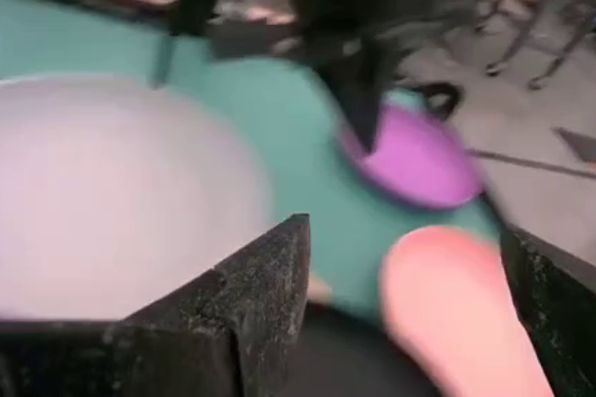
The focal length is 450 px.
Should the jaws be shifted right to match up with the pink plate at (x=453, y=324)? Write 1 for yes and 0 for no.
1
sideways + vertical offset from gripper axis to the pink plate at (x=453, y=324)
right by 7.7 cm / down by 23.4 cm
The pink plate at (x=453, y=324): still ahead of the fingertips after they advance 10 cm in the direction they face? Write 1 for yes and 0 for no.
1
